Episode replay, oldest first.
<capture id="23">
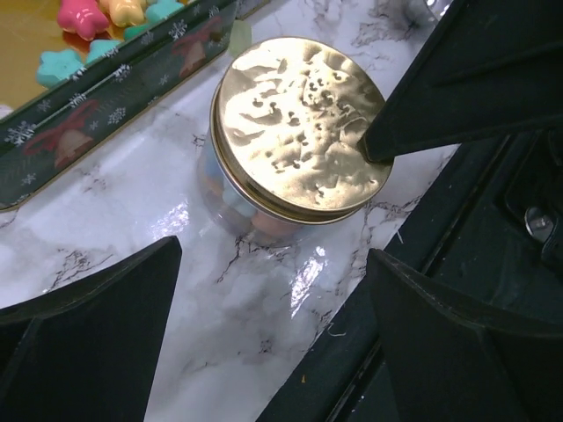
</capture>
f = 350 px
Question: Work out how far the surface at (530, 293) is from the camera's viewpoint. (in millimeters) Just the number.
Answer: 247

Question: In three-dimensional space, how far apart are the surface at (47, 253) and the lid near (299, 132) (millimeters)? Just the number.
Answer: 126

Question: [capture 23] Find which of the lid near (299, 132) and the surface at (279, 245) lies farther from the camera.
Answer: surface at (279, 245)

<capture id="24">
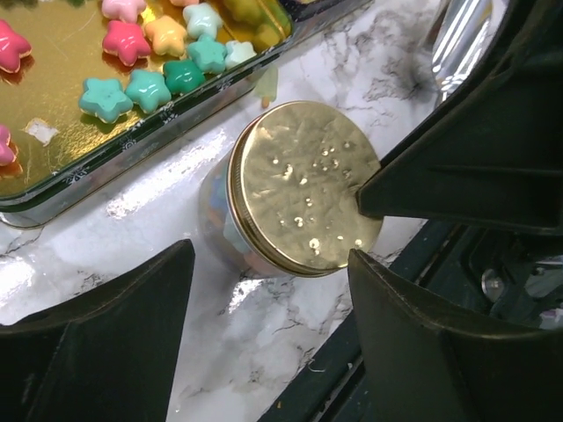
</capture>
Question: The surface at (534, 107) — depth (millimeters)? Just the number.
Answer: 127

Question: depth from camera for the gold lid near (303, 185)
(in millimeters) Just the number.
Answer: 157

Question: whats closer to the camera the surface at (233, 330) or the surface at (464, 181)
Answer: surface at (464, 181)

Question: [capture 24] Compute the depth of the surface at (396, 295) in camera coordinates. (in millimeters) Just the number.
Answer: 91

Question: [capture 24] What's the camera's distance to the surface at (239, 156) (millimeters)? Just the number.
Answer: 146

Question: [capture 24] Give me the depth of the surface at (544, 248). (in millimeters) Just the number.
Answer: 318

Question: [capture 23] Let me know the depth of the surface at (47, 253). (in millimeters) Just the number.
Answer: 155

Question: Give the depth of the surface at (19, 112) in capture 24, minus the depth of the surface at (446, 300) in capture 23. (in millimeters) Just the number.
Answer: 76

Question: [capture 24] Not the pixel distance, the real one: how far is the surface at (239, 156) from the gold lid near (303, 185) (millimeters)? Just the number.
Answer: 32

